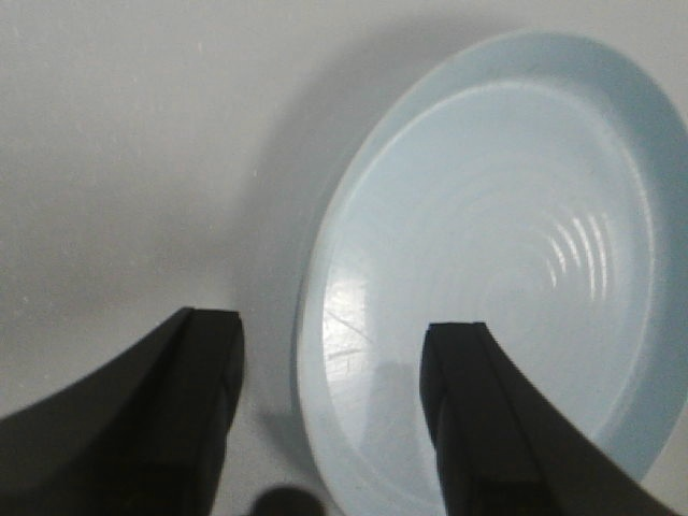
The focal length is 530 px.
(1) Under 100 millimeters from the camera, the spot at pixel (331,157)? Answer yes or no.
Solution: No.
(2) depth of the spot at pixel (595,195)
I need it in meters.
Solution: Approximately 0.221 meters.
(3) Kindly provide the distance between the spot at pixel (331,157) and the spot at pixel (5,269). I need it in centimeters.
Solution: Approximately 9.6 centimeters.
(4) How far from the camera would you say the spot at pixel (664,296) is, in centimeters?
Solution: Approximately 23.9 centimeters.
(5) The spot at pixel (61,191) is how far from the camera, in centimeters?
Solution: Approximately 14.2 centimeters.
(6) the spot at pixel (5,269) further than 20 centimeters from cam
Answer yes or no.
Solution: No.
